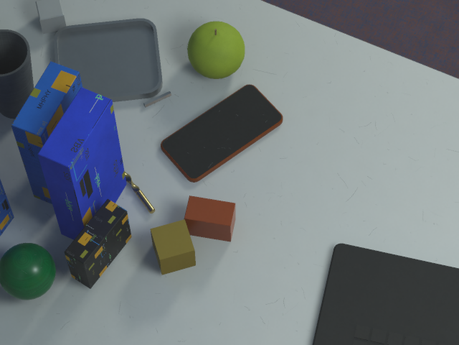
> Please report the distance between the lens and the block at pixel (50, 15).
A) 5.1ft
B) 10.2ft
A) 5.1ft
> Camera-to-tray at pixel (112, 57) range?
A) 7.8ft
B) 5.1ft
B) 5.1ft
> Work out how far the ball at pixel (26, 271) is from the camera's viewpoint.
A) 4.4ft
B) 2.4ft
A) 4.4ft
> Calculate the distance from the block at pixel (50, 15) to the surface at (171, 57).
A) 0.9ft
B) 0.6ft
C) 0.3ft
B) 0.6ft
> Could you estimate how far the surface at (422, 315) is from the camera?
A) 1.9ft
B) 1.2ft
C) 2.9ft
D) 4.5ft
D) 4.5ft
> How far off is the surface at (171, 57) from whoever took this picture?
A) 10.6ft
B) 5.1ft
B) 5.1ft
